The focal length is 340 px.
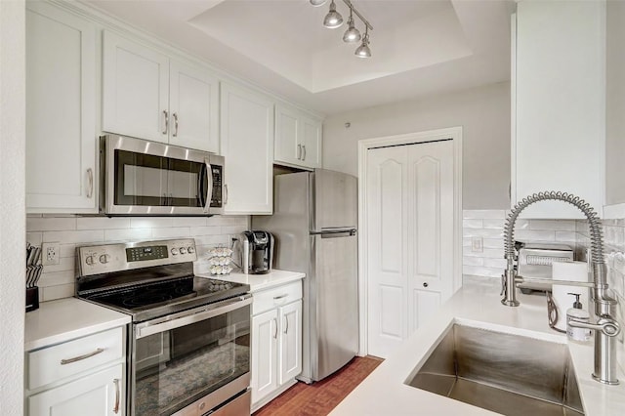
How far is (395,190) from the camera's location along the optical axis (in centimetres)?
307

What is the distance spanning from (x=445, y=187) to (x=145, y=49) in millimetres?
2361

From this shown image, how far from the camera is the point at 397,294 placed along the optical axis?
3.04 m

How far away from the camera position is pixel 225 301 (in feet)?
6.48

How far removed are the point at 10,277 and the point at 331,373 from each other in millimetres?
2325

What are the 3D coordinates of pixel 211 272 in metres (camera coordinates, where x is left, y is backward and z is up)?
(0.74, -2.48, -0.48)

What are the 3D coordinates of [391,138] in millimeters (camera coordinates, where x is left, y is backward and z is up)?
(-713, -3059, 633)

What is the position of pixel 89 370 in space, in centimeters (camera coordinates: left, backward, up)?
(93, -140, -68)

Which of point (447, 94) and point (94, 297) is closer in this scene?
point (94, 297)

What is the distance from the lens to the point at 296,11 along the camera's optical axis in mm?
2217

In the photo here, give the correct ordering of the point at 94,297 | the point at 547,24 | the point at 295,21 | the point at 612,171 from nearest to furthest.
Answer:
the point at 612,171 < the point at 547,24 < the point at 94,297 < the point at 295,21

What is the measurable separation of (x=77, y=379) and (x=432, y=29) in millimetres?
2717

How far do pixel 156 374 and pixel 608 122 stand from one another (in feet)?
7.29

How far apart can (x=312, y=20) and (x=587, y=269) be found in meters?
2.13

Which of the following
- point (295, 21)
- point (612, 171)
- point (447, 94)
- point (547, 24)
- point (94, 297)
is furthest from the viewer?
point (447, 94)

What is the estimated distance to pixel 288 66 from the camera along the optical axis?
8.29 ft

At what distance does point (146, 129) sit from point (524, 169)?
194 centimetres

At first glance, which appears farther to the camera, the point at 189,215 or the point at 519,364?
the point at 189,215

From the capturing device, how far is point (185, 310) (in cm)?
175

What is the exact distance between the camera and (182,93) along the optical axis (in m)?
2.08

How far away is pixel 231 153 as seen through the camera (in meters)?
2.41

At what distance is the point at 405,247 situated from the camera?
3.00 m

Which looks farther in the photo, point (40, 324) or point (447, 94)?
point (447, 94)
